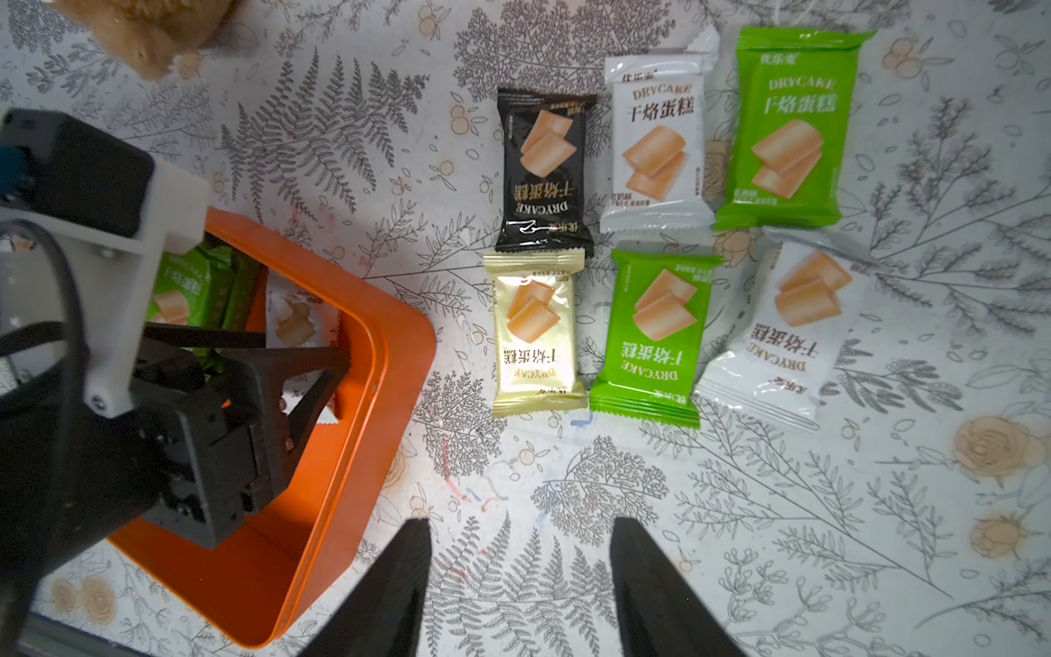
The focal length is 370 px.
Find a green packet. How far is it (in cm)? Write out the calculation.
Location: (644, 384)
Edge pixels: (609, 328), (701, 341)
Size in pixels = √((701 − 609)² + (341 − 328)²) = 93 px
True size ≈ 4.4 cm
Depth = focal length × true size / size in pixels = 370 × 4.4 / 93 = 17.5 cm
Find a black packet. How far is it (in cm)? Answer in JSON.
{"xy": [542, 201], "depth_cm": 19.2}
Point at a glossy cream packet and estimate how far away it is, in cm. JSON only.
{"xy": [538, 384], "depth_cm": 20.0}
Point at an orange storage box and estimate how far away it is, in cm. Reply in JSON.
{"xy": [253, 582], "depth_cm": 22.6}
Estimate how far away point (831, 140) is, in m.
0.17
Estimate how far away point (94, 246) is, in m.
0.12
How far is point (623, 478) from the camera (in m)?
0.20
